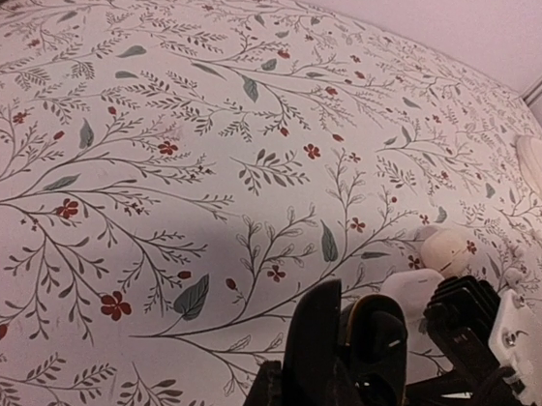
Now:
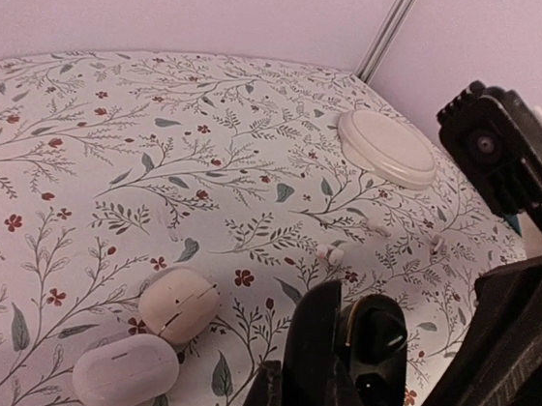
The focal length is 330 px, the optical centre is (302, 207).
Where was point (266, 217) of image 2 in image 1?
[481, 207]
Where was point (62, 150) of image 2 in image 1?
[339, 100]
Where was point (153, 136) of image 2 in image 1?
[404, 113]
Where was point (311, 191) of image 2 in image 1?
[504, 196]
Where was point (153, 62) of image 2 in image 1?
[384, 40]
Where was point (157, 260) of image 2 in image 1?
[423, 217]
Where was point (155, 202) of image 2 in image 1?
[417, 170]
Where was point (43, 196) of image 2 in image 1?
[333, 136]
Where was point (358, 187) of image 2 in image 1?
[529, 202]
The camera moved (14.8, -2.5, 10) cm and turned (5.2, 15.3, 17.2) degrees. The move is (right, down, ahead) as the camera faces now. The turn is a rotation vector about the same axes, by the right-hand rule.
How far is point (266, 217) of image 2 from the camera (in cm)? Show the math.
In image 1: (481, 207)
Lens distortion: too large to triangulate
Depth ≈ 31.3 cm
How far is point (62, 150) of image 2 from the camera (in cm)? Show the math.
In image 1: (339, 100)
Lens distortion: too large to triangulate
Depth ≈ 26.0 cm
